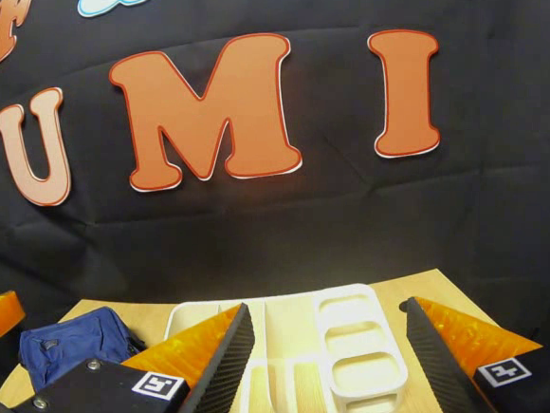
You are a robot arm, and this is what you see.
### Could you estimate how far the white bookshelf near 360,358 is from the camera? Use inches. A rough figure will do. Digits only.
15

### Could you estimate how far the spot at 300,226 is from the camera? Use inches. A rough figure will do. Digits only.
26

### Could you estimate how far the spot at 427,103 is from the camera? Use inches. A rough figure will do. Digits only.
23

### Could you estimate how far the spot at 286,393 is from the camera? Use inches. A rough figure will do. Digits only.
17

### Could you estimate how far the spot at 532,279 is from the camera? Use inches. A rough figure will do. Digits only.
29

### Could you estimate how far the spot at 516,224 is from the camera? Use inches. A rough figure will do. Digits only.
27

